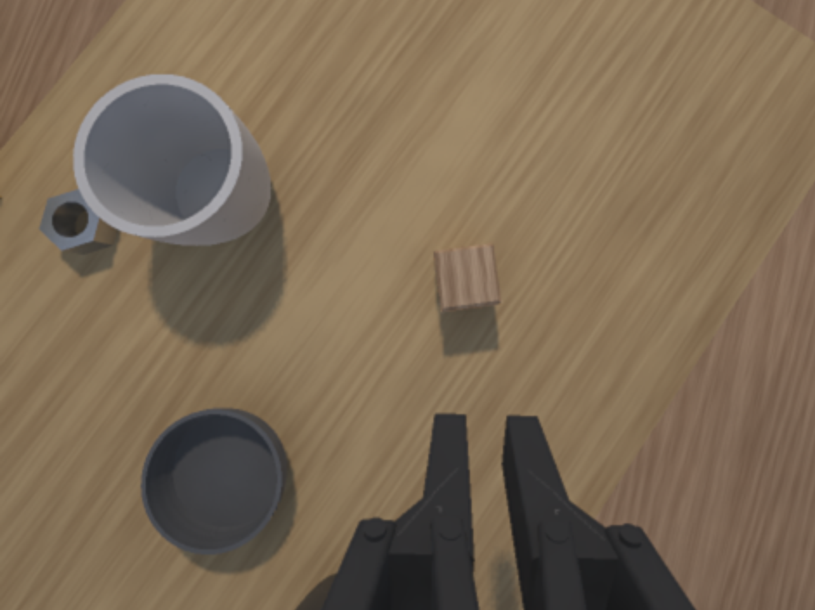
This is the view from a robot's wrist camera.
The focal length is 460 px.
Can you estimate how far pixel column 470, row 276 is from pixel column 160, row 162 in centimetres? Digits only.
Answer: 15.5
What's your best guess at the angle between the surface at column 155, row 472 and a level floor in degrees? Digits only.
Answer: 81
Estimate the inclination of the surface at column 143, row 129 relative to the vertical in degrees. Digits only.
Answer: 5
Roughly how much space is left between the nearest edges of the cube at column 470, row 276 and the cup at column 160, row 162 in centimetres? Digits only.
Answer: 7.9
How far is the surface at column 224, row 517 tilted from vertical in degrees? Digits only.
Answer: 88
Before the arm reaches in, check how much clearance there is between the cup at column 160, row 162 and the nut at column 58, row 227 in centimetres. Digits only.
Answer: 2.0
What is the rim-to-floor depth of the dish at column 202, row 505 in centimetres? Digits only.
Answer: 1.5
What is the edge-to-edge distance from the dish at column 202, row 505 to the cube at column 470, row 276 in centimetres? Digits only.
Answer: 9.2
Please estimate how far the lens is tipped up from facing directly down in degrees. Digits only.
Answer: 4
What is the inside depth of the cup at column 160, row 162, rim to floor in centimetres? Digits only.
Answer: 5.0
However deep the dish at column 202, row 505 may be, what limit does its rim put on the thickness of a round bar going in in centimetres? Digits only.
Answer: 5.6
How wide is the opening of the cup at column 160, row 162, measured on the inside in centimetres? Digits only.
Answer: 5.6
